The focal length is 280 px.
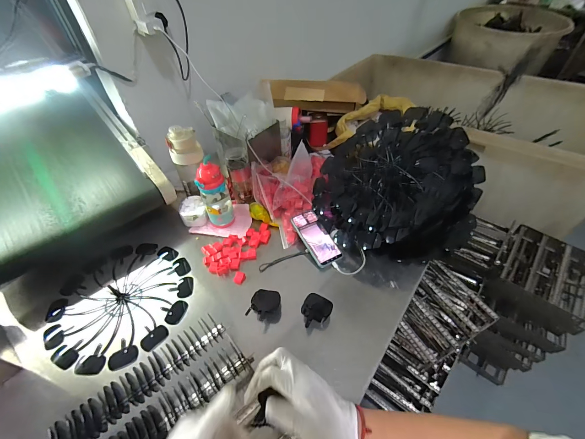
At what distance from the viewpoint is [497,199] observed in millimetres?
1220

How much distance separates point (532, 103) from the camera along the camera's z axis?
1312 millimetres

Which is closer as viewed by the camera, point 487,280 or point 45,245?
point 45,245

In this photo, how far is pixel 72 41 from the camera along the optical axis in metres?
0.739

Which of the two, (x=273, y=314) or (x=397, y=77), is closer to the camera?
(x=273, y=314)

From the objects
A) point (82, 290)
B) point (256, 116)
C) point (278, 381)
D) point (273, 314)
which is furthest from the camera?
point (256, 116)

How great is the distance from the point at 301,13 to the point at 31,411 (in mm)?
1943

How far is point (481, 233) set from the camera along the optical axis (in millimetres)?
1162

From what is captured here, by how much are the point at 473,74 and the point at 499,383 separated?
1.423 meters

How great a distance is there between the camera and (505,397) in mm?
1196

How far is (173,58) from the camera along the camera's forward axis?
89.5 cm

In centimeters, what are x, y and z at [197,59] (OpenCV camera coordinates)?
(-51.4, -87.0, 152.7)

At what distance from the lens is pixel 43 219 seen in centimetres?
69.4

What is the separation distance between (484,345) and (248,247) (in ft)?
3.682

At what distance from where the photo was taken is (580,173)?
3.154ft

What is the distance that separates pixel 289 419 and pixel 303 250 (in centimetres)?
49.3

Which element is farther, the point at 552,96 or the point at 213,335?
the point at 552,96

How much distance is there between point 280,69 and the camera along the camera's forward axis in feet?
5.624

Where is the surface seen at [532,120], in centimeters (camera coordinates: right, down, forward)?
(114.3, -47.3, 133.8)

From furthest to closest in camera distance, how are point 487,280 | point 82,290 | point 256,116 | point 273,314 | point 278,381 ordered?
point 487,280
point 256,116
point 82,290
point 273,314
point 278,381

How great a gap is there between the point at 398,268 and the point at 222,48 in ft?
4.912

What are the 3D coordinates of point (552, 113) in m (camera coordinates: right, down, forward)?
(1.187, -0.483, 1.280)

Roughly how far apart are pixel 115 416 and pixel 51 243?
0.445 metres
